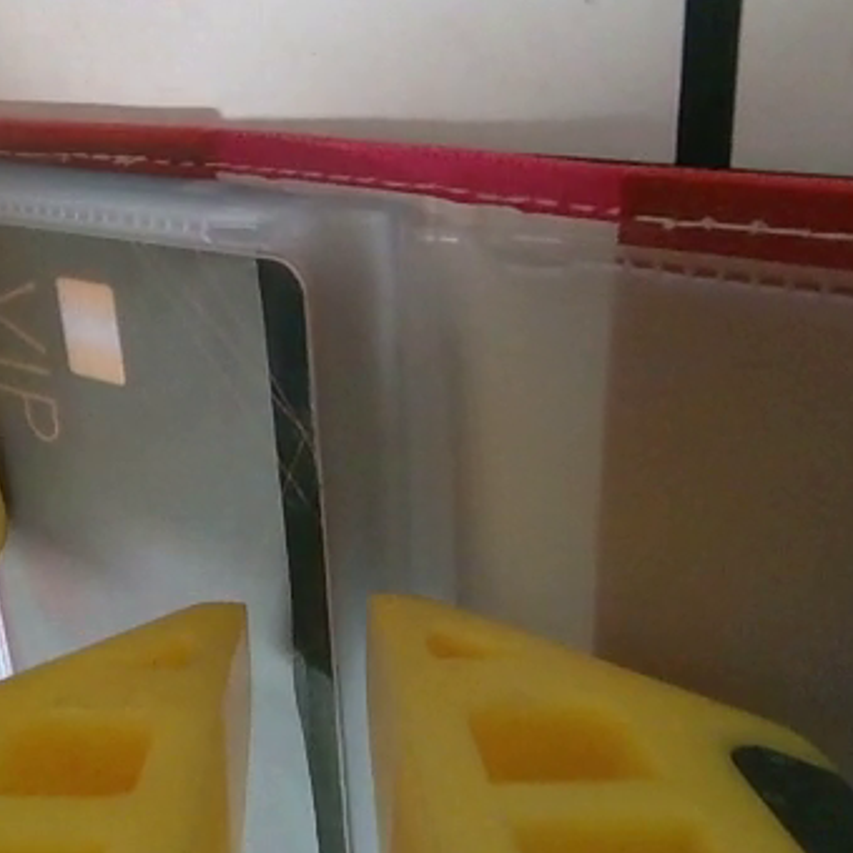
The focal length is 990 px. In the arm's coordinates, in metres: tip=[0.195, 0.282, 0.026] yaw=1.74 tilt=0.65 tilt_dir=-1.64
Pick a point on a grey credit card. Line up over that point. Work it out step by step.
Grey credit card: pixel (136, 425)
Going straight down, the gripper lands at: (325, 632)
Offset right in the picture: about -0.024 m
Offset up in the picture: about 0.016 m
Picture right, in the arm's axes = (cos(yaw), sin(yaw)) = (cos(1.74), sin(1.74)) = (-0.168, 0.986)
Picture up, in the arm's axes = (-sin(yaw), cos(yaw)) = (-0.986, -0.168)
Move = offset right * picture right + offset up * picture up = -0.024 * (-0.168, 0.986) + 0.016 * (-0.986, -0.168) = (-0.012, -0.026) m
Target = tip + move = (0.195, 0.282) + (-0.012, -0.026) = (0.183, 0.256) m
Distance to move = sqrt((-0.012)^2 + (-0.026)^2) = 0.029 m
Lined up already (within 0.02 m)? 0.029 >= 0.02, so no
